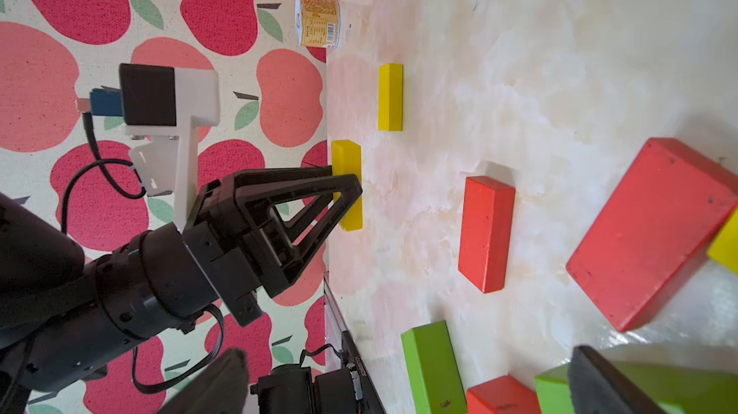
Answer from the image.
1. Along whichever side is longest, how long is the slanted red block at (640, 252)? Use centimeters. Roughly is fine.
It comes to about 6 cm.
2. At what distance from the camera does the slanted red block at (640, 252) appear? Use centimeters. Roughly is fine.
Around 12 cm.
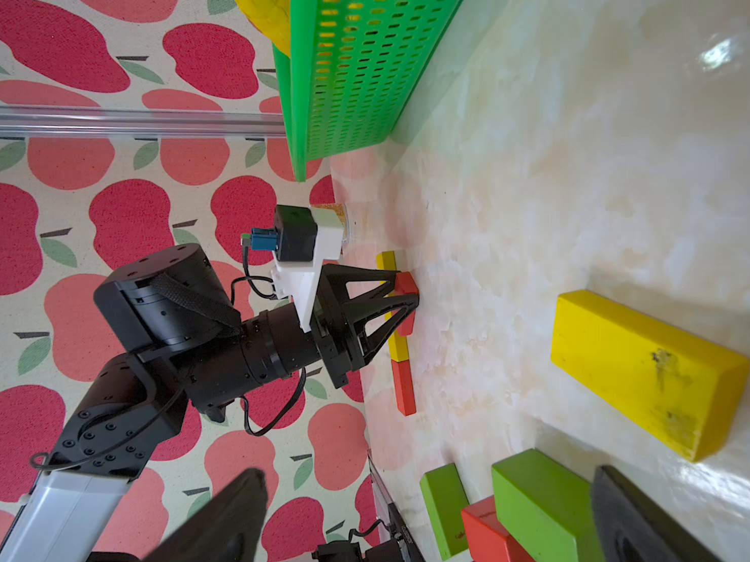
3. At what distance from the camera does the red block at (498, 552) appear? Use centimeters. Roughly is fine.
Around 19 cm.
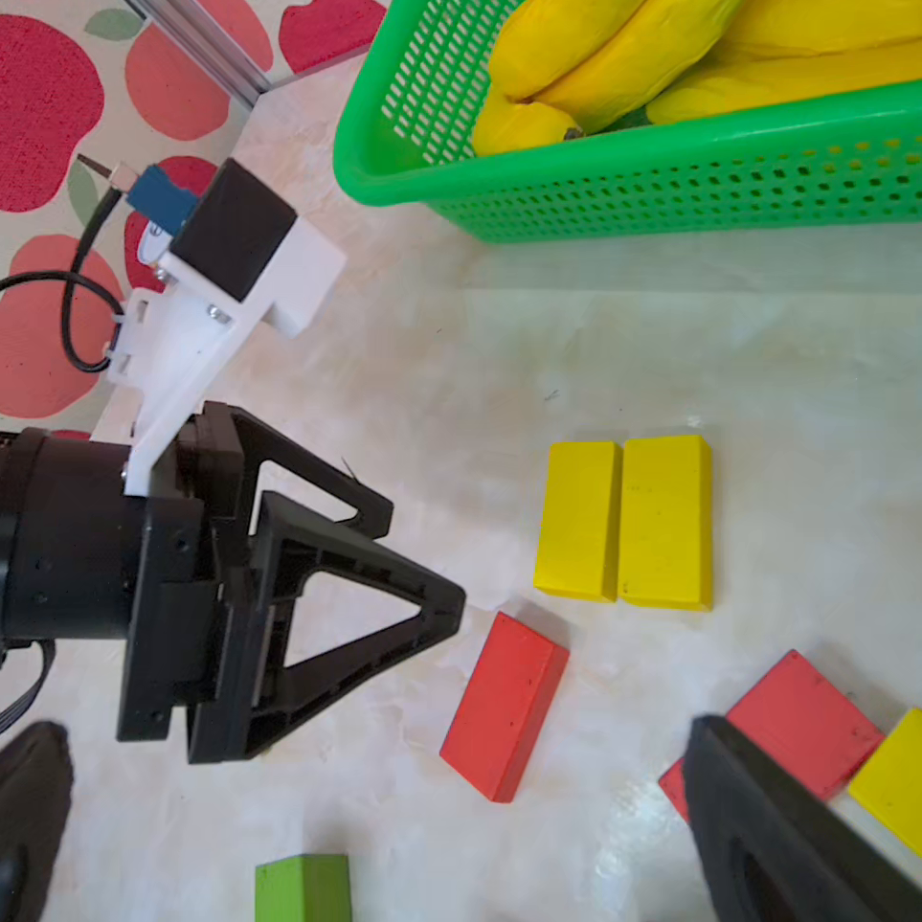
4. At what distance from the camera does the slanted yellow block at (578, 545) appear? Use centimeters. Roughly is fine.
Around 26 cm.
